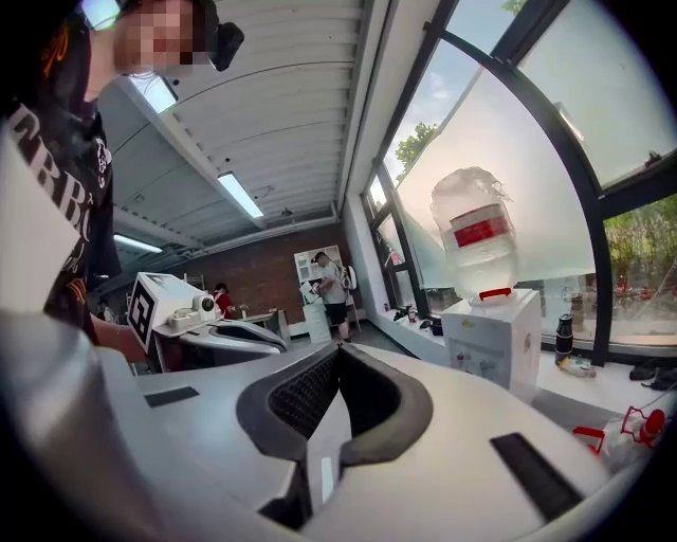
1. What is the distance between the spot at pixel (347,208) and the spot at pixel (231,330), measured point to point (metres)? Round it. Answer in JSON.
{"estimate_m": 3.3}
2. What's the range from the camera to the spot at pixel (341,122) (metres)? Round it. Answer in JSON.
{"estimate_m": 1.6}
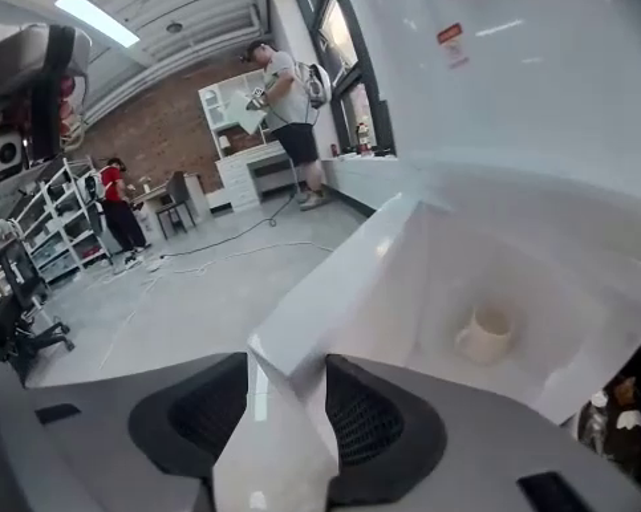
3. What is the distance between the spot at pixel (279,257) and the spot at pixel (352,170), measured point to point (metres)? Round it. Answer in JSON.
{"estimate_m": 0.8}
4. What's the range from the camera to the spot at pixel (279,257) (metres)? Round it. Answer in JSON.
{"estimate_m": 1.1}
